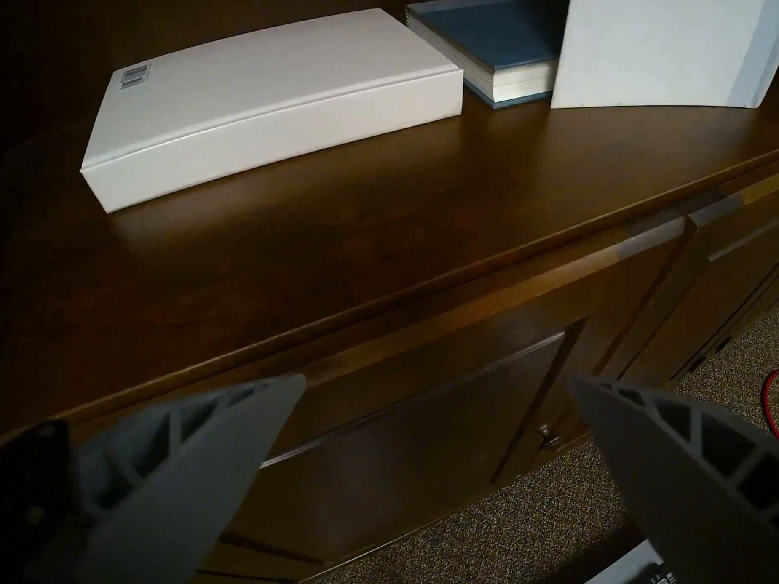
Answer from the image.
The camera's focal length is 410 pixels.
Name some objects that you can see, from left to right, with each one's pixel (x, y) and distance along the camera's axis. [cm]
1. white box: [183, 118], 22.3 cm
2. wooden cabinet: [354, 487], 32.0 cm
3. wooden cabinet: [648, 255], 23.5 cm

